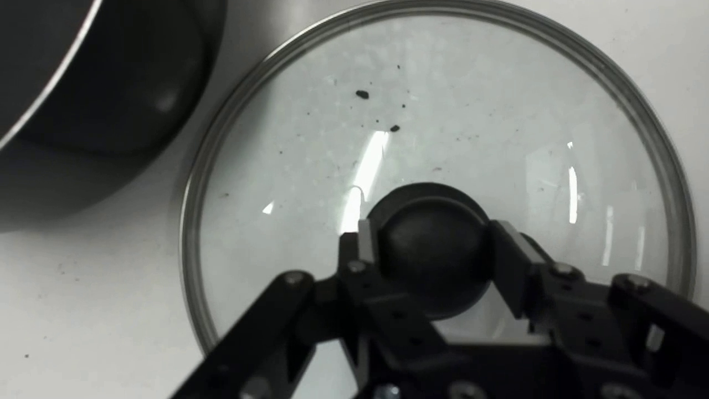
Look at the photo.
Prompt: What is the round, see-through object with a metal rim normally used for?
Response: Covering a pot or pan

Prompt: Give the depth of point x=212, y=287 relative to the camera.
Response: About 22.2 centimeters

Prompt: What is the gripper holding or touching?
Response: The lid's black knob

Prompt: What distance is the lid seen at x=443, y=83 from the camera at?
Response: About 20.9 centimeters

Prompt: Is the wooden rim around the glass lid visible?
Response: The glass lid's rim is visible, but it looks like grey metal rather than wood.

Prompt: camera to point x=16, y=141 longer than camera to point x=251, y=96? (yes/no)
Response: No

